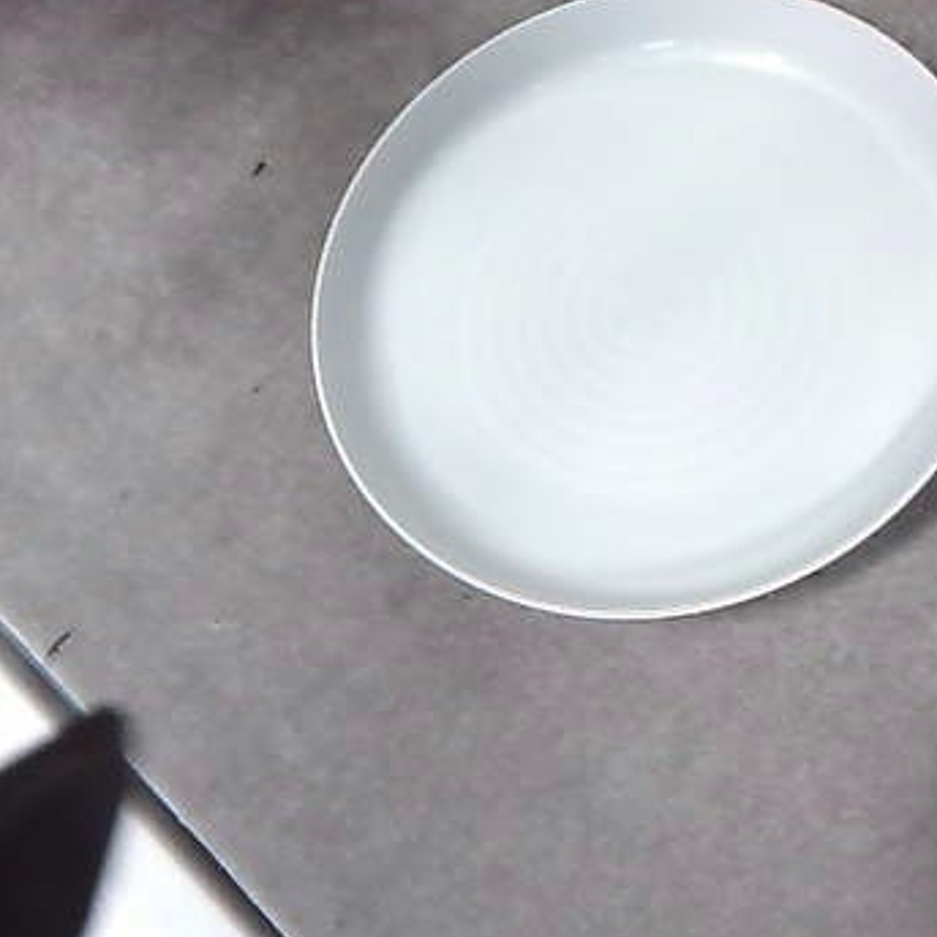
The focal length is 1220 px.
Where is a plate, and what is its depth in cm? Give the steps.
Pixel: (663, 287)
Opposite edges: (413, 546), (908, 51)
Apparent size = √((908 − 413)² + (546 − 51)²) = 700 px
Physical size ≈ 18.5 cm
Depth = focal length × physical size / apparent size = 1220 × 18.5 / 700 = 32.2 cm
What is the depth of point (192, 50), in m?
0.42
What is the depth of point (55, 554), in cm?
36.3
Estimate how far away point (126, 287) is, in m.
0.39
